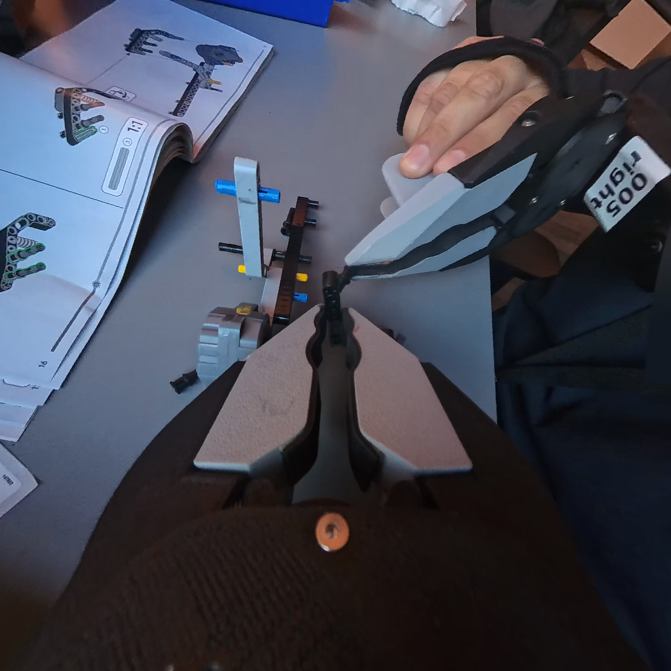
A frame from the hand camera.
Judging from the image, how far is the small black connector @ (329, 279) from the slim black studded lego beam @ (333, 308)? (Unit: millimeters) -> 17 mm
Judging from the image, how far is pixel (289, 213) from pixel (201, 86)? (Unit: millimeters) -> 142 mm
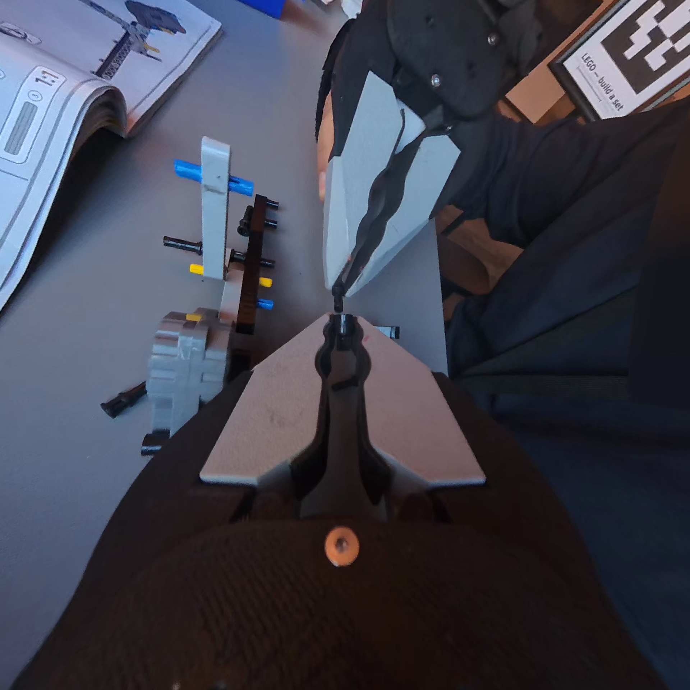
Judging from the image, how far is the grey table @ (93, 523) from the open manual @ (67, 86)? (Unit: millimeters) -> 181 mm
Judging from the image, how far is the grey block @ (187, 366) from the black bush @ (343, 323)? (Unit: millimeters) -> 67 mm
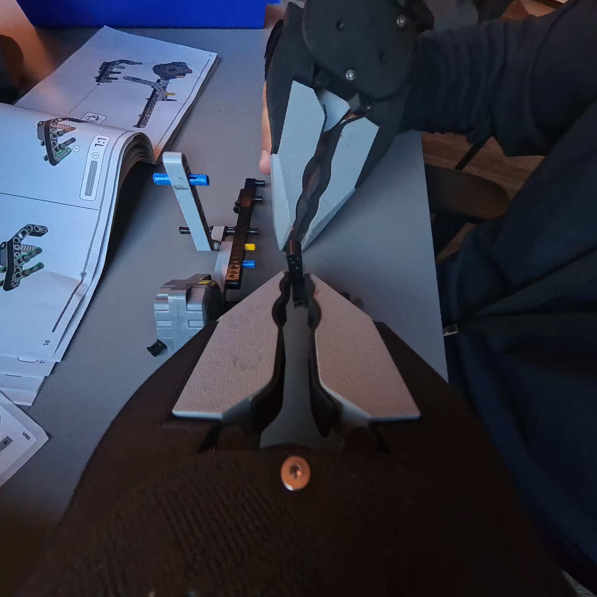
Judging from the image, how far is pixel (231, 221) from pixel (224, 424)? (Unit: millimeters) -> 171 mm
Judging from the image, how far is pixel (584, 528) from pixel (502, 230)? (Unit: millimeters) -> 218 mm
